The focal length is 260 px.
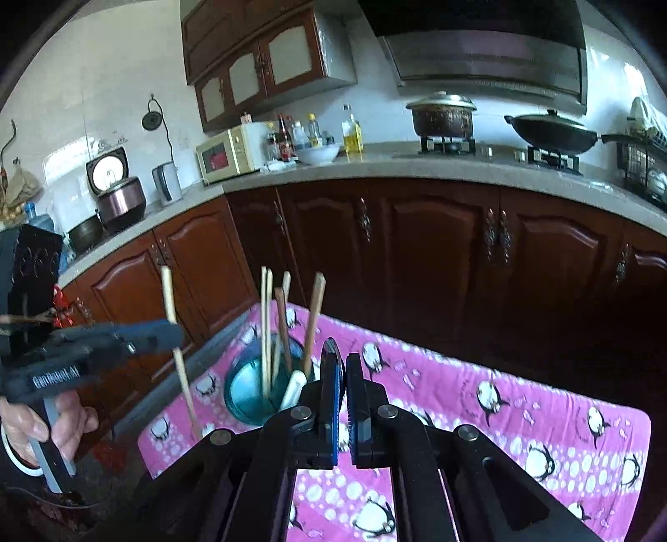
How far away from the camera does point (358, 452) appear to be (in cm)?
6.7

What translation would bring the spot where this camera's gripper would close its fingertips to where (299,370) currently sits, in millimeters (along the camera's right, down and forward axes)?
(-50, 60, 198)

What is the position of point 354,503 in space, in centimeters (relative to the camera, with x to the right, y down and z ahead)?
(2.3, 26.0, 24.6)

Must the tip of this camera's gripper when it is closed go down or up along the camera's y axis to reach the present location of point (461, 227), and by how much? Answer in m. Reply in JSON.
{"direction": "up", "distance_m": 0.230}

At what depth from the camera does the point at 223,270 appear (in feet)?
4.126

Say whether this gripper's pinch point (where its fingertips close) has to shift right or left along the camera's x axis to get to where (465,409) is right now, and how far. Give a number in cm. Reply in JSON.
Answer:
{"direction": "right", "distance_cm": 18.1}

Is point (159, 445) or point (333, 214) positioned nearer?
point (159, 445)

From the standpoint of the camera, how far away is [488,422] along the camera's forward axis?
27.9cm

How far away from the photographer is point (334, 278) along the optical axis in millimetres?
1053

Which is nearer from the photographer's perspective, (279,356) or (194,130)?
(279,356)

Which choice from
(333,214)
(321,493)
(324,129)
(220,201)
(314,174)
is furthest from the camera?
(324,129)

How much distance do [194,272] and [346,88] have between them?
1230 millimetres

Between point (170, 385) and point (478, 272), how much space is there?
1.468 m

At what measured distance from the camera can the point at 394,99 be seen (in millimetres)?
950

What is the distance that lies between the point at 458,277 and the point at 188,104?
1.920 m

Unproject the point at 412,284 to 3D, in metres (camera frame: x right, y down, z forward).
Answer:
(0.259, -0.040, 0.852)

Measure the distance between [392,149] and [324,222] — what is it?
0.553m

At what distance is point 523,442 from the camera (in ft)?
0.779

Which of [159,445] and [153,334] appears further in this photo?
[159,445]

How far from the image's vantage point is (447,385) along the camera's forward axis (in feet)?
1.082

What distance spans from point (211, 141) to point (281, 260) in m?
0.902

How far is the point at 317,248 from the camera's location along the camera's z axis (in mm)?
1013

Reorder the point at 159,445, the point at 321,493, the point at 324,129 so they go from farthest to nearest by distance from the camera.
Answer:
the point at 324,129 → the point at 159,445 → the point at 321,493

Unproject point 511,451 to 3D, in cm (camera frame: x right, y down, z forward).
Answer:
(23.7, 21.0, 24.0)

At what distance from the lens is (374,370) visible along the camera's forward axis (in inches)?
15.51

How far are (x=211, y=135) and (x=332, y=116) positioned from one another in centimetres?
91.2

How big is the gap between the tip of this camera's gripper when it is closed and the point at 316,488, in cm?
26.0
